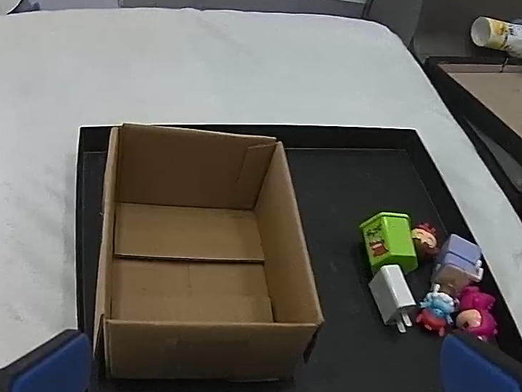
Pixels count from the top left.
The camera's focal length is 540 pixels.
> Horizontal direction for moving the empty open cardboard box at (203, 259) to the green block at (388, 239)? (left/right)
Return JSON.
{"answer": "right"}
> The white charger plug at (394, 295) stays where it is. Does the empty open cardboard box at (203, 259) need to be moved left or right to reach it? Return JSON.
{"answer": "right"}
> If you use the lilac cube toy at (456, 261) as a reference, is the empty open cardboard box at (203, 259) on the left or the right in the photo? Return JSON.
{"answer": "left"}
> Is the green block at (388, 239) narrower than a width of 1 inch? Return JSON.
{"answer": false}
